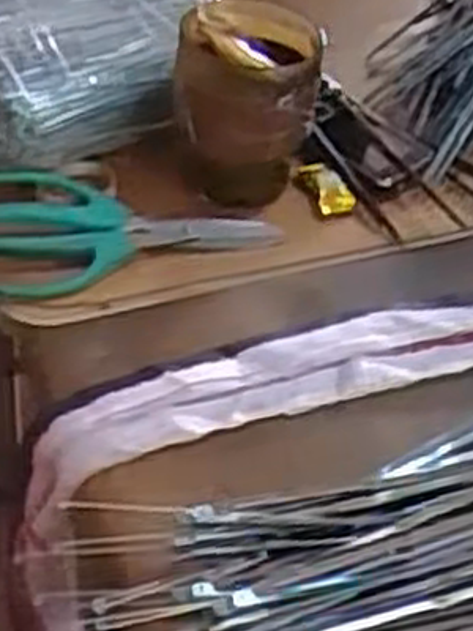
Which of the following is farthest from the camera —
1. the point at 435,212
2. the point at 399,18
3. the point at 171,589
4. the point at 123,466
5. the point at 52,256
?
the point at 399,18

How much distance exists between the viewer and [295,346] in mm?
615

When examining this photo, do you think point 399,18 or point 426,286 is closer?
point 426,286

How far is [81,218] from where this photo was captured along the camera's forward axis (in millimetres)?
673

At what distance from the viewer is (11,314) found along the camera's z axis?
2.100ft

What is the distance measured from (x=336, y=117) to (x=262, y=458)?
0.303m

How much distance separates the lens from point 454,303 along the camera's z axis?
66.0cm

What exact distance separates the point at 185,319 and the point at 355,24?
383 millimetres

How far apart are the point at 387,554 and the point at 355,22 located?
0.523m

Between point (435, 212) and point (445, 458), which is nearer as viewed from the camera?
point (445, 458)

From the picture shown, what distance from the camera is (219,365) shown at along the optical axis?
1.965ft

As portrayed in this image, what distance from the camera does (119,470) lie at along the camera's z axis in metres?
0.549

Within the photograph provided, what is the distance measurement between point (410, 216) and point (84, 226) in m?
0.218

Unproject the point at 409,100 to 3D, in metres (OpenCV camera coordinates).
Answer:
(0.125, -0.156, 0.830)

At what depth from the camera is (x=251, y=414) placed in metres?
0.585

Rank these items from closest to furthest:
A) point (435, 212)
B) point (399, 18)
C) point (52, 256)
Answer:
point (52, 256) < point (435, 212) < point (399, 18)

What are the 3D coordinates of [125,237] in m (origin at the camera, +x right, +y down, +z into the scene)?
(-0.065, -0.046, 0.674)

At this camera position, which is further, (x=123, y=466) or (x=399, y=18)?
(x=399, y=18)

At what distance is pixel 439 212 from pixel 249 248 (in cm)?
14.1

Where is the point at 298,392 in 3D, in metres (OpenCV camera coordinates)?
(0.032, 0.039, 0.596)

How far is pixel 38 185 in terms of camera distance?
690 mm

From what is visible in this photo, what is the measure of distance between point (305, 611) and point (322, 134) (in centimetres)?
35.4

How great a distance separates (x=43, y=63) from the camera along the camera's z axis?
0.697 metres
